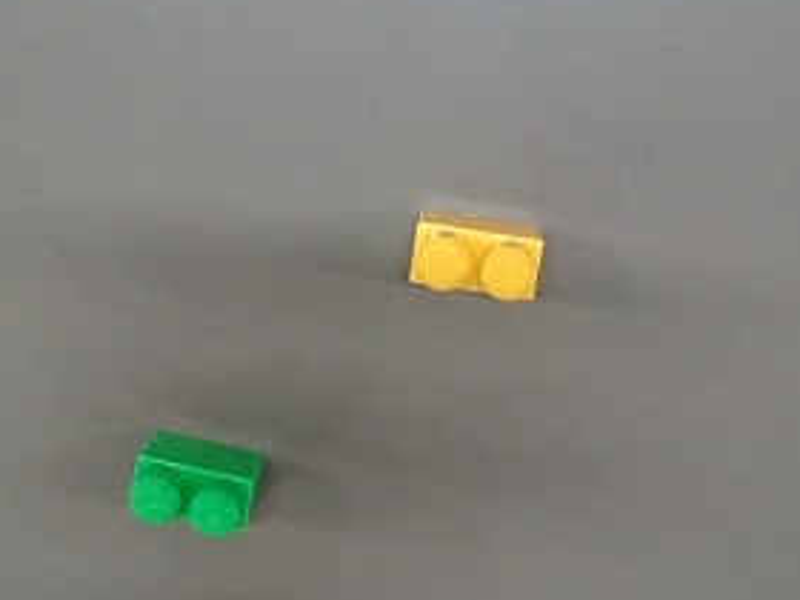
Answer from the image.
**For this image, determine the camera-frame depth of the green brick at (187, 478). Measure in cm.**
58.5 centimetres.

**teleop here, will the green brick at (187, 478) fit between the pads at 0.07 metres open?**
Yep.

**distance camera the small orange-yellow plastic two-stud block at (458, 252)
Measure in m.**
0.543 metres.

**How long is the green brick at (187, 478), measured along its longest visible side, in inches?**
2.5 inches.

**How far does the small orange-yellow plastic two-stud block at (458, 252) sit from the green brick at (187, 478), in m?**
0.188 metres.

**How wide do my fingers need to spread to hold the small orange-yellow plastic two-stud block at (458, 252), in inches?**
1.3 inches.

